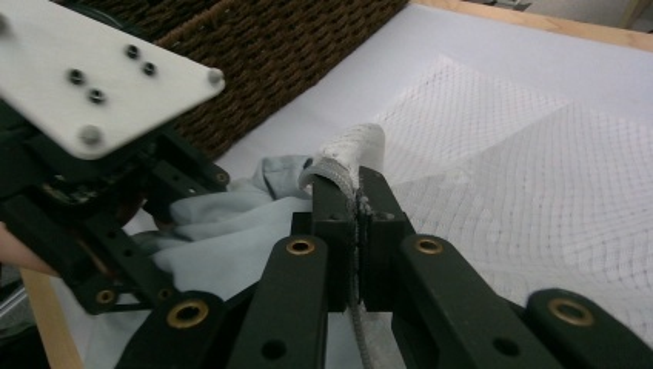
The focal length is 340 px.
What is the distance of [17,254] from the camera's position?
152mm

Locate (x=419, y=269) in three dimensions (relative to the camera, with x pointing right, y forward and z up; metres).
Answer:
(0.018, 0.066, -0.017)

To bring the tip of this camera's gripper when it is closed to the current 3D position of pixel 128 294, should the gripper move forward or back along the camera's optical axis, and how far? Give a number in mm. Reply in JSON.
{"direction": "forward", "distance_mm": 35}

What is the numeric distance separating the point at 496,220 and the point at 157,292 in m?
0.213

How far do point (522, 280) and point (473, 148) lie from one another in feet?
0.373

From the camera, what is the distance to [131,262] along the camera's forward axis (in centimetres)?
14.1

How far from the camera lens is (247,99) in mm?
328

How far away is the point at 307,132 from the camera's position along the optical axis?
1.095ft

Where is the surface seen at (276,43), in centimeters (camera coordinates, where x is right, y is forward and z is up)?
(-4.7, 31.7, 13.4)

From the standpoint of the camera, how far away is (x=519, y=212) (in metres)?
0.233

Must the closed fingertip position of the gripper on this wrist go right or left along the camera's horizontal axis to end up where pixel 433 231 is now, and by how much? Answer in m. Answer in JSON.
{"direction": "right", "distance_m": 0.069}

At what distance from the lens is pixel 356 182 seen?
0.339 feet

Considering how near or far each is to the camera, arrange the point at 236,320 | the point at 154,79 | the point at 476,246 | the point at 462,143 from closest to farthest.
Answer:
the point at 236,320, the point at 154,79, the point at 476,246, the point at 462,143

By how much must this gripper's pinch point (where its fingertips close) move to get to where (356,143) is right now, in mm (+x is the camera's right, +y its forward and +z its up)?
(3, 13, 22)

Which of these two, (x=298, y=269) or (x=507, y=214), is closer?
(x=298, y=269)

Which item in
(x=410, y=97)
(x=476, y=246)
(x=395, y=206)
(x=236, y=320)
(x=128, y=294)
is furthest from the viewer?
(x=410, y=97)

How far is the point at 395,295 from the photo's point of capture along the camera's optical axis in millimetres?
80

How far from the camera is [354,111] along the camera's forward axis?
0.336 metres

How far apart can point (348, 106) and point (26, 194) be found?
0.883ft

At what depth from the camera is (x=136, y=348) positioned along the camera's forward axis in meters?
0.049

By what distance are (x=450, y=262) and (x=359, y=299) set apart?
0.029 meters

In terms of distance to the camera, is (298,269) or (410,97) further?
(410,97)

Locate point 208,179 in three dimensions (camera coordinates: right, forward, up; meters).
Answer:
(-0.065, 0.185, 0.003)

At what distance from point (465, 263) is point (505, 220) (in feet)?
0.626

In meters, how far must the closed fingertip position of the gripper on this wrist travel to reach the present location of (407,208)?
0.154

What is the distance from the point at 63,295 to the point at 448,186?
1.113 feet
